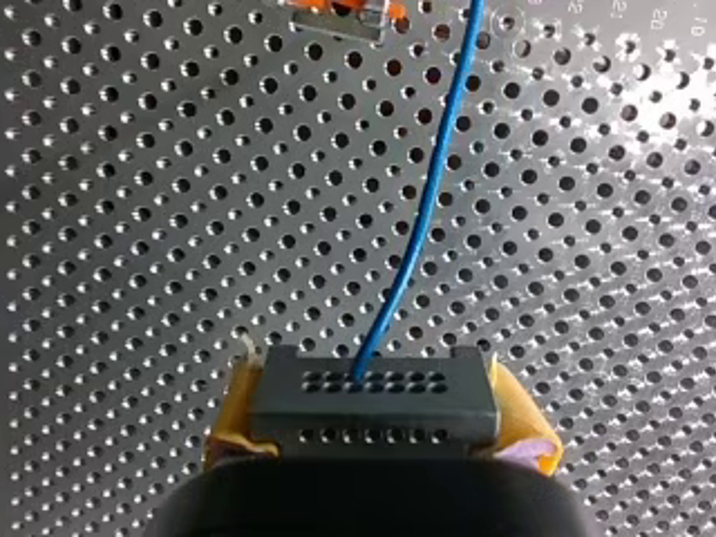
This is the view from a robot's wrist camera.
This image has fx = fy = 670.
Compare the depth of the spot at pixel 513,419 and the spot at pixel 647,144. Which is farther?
the spot at pixel 647,144

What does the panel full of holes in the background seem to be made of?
It seems to be made of metal.

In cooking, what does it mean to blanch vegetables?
Boil briefly, then cool in ice water.

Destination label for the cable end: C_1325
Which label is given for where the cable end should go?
The cable end should go to C_1325.

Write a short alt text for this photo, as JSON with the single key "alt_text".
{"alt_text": "A blue cable running across a perforated metal panel towards a dark grey block with rows of holes."}

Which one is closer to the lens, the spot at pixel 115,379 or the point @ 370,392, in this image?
the point @ 370,392

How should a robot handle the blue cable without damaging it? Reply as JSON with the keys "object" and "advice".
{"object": "blue cable", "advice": "Grip it gently and avoid sharp bends or hard pulls."}

